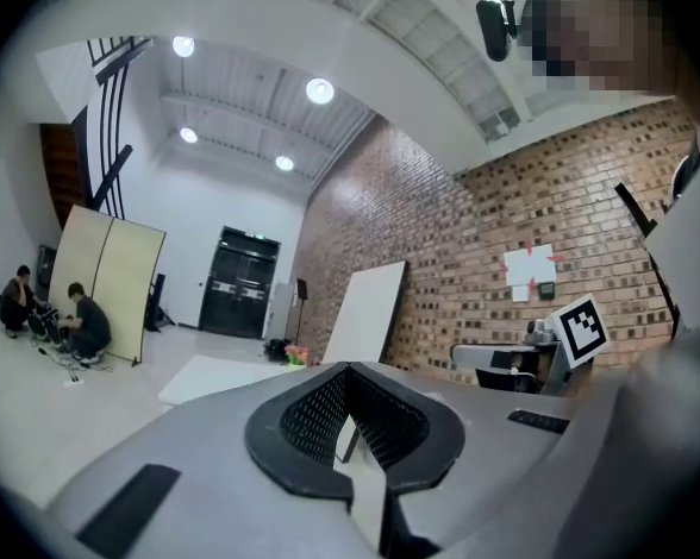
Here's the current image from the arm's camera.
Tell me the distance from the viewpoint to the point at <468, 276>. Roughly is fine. 114 cm.
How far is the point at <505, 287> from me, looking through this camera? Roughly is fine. 91 cm.
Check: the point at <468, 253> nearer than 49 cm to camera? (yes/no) No.
